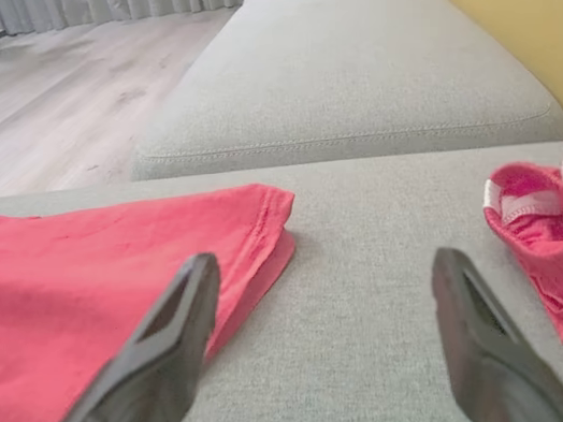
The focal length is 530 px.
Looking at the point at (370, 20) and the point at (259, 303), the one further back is the point at (370, 20).
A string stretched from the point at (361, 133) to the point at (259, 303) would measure 36.0cm.
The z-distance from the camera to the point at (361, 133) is 60.5cm.
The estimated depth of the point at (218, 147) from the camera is 63.3cm.
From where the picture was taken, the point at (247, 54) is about 86.5cm away.
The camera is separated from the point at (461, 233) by 32.2cm.
